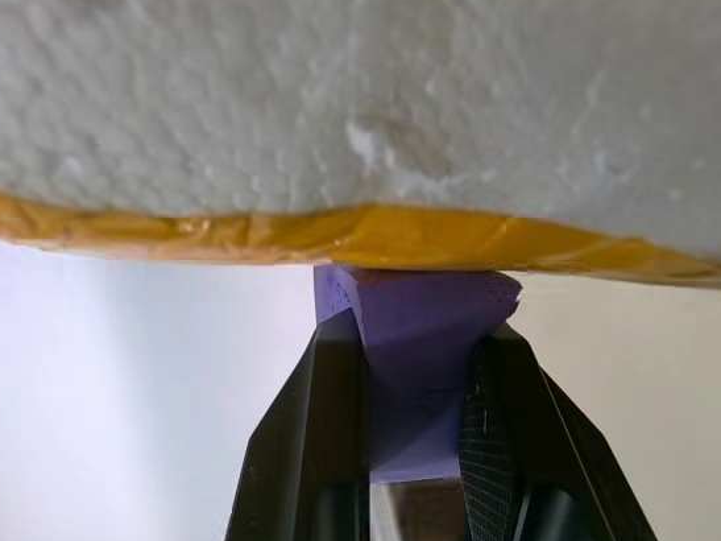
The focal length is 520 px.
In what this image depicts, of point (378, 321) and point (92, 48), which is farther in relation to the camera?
point (378, 321)

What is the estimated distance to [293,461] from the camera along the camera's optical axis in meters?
0.06

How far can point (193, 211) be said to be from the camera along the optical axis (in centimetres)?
6.2

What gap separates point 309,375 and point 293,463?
1.3 cm

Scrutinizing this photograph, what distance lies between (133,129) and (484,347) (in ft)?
0.18

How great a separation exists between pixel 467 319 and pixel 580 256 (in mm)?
18

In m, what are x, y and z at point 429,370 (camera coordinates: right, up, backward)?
(0.010, -0.015, -0.078)

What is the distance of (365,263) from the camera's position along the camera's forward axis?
0.06m

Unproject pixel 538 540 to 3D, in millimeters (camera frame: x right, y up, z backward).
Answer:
(22, -34, -63)

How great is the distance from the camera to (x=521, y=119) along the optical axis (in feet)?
0.17

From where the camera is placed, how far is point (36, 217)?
0.197 feet

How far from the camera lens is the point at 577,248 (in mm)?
62

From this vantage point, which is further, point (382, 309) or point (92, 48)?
point (382, 309)

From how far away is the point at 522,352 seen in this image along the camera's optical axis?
0.252 ft

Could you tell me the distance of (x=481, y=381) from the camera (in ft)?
0.24

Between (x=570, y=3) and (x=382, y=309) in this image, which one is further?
(x=382, y=309)

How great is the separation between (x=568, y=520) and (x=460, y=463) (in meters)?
0.03

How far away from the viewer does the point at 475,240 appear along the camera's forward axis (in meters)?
0.06

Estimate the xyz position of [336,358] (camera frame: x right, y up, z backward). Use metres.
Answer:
(-0.003, -0.013, -0.075)
